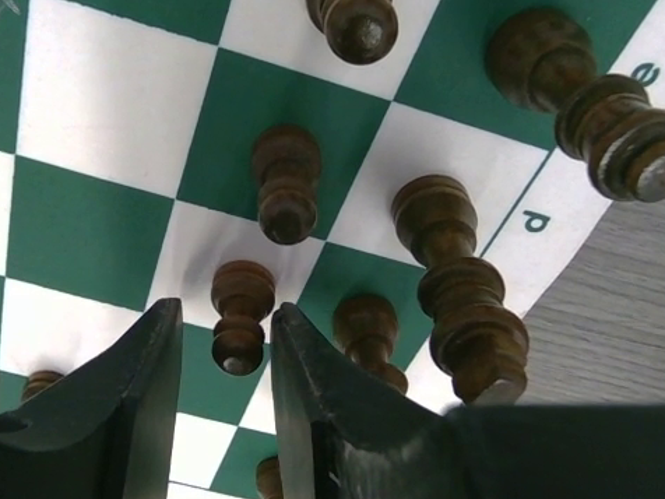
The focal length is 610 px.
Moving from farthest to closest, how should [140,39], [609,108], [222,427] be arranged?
[222,427] → [140,39] → [609,108]

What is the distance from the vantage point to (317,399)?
8.6 cm

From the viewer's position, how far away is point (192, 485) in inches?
8.00

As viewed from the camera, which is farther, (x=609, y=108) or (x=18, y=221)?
(x=18, y=221)

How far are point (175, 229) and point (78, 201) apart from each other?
0.023 m

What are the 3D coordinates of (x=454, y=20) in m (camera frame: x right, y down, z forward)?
(0.022, -0.043, 0.118)

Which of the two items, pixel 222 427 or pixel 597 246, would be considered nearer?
pixel 597 246

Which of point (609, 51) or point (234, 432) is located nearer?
point (609, 51)

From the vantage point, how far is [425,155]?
13.5 centimetres

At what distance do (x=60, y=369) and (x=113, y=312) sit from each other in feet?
0.098

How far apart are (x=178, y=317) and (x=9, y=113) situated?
57mm

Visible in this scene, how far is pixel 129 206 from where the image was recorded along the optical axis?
135mm

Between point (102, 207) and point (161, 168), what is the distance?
1.8cm

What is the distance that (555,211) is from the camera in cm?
14.6

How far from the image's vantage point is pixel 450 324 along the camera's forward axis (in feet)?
0.347

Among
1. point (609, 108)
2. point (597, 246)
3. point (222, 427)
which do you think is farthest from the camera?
point (222, 427)

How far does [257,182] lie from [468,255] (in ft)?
0.147

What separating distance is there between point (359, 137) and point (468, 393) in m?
0.057

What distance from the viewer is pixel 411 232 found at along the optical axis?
0.439ft

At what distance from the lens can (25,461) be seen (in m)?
0.041

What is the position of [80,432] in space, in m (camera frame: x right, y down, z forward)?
(-0.029, 0.021, 0.065)

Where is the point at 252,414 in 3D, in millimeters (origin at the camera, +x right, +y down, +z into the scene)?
(-25, 50, 182)

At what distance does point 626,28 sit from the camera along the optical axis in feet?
0.401
